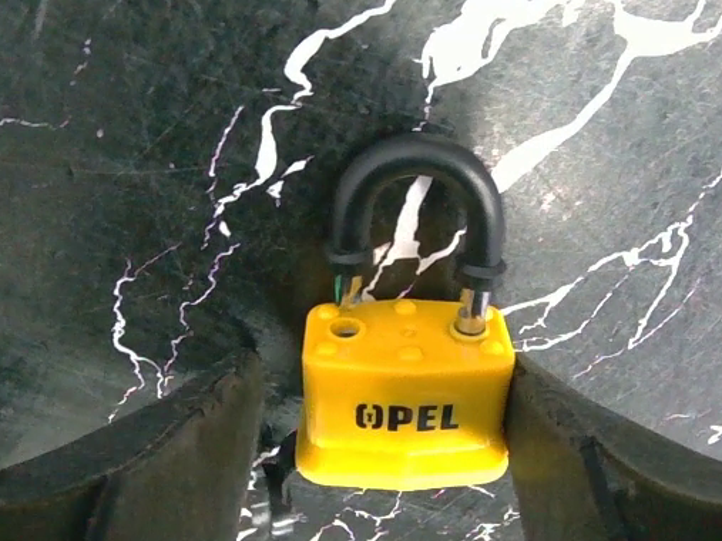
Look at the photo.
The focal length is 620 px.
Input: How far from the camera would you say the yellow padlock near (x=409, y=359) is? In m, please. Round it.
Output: 0.12 m
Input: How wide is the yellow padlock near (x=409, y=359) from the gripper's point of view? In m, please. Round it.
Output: 0.04 m
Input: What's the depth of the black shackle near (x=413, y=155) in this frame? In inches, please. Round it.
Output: 5 in
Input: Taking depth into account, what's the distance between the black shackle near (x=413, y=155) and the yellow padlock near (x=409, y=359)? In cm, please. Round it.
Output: 4 cm
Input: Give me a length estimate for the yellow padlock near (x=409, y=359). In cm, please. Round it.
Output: 7 cm
